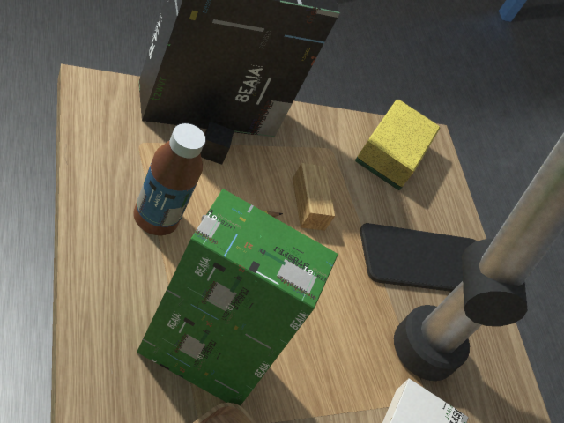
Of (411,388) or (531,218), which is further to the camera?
(411,388)

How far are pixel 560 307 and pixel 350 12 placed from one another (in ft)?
3.577

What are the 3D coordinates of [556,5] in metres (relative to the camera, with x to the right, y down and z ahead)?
(1.021, -0.765, 3.033)

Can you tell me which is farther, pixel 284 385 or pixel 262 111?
pixel 262 111

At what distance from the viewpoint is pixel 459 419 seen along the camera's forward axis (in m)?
0.774

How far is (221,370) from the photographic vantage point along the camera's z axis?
696 millimetres

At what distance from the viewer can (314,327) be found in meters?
0.812

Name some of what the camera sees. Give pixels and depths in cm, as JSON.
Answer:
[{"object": "box", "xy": [236, 299], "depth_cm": 62.3}, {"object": "bottle", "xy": [170, 181], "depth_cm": 74.7}]

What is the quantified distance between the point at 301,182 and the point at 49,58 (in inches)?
49.27

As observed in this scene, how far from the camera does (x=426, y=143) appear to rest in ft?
3.231

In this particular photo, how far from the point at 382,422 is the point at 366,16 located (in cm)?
195.4

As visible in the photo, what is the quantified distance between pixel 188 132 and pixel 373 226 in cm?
27.3

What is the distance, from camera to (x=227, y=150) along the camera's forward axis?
2.891 ft

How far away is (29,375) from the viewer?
1471 mm

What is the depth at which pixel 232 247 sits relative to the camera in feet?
1.979

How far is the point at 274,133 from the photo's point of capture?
94.8 cm

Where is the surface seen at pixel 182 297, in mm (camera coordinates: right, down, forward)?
(-79, 68, 646)

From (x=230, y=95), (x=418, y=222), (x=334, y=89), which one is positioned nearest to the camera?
(x=230, y=95)
